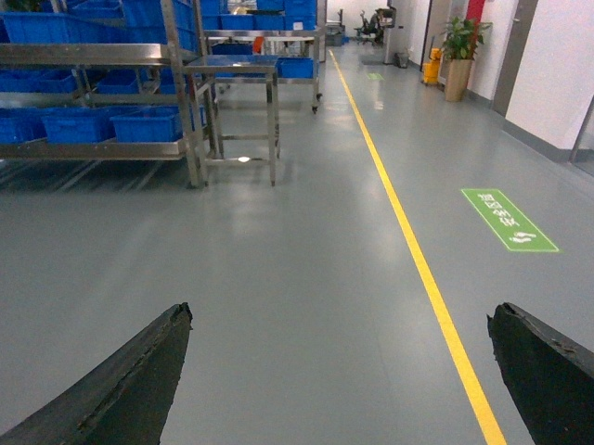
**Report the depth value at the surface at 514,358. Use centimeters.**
9.1 cm.

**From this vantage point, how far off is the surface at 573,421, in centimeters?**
That's 7.5 cm.

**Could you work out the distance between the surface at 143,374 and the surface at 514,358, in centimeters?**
Roughly 8.5 cm in a straight line.

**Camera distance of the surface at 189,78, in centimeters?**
224.5 cm from the camera.

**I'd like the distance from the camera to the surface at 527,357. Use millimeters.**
Approximately 86 mm.

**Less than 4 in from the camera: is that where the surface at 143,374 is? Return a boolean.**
true

